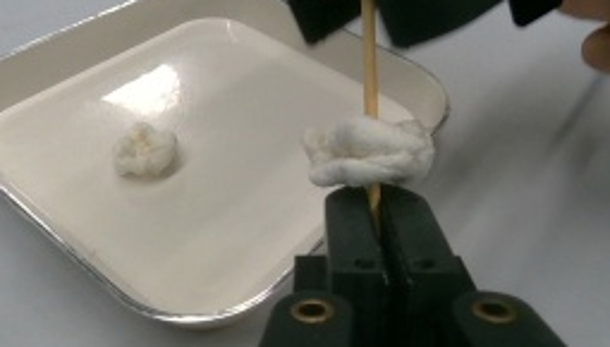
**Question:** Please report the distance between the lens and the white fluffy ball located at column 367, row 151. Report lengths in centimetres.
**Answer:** ~8.7 cm

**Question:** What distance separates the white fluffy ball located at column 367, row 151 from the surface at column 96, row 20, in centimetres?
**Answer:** ~18.6 cm

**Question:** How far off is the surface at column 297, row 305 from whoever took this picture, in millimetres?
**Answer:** ~70 mm

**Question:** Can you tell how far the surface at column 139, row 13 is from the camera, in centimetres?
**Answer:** ~24.5 cm

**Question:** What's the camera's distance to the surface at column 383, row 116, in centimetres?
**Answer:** ~22.2 cm

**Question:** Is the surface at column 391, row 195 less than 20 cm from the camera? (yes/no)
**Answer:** yes

